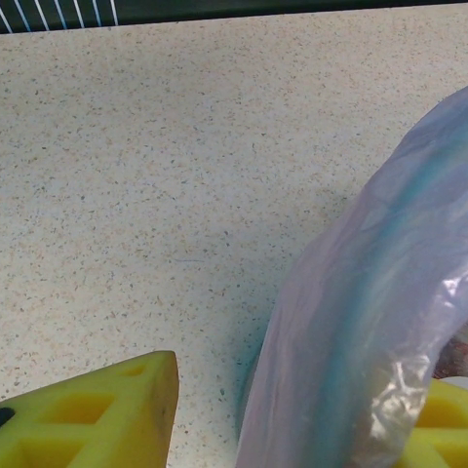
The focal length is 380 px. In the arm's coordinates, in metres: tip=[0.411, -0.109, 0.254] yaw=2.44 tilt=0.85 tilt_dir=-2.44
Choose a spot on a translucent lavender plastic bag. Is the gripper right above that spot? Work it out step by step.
Translucent lavender plastic bag: pixel (381, 290)
Spot straight below the gripper: (253, 372)
Error right in the picture ≈ 0.010 m
Error up in the picture ≈ 0.011 m
Picture right, in the arm's axes = (cos(yaw), sin(yaw)) = (cos(2.44), sin(2.44)) = (-0.764, 0.645)
Picture up, in the arm's axes = (-sin(yaw), cos(yaw)) = (-0.645, -0.764)
Move = error right × picture right + error up × picture up = 0.010 × (-0.764, 0.645) + 0.011 × (-0.645, -0.764) = (-0.015, -0.002) m
New position = tip + move = (0.411, -0.109) + (-0.015, -0.002) = (0.396, -0.111) m
Length of the move = √((-0.015)² + (-0.002)²) = 0.015 m
Lined up (within 0.02 m)? 0.015 < 0.02, so yes
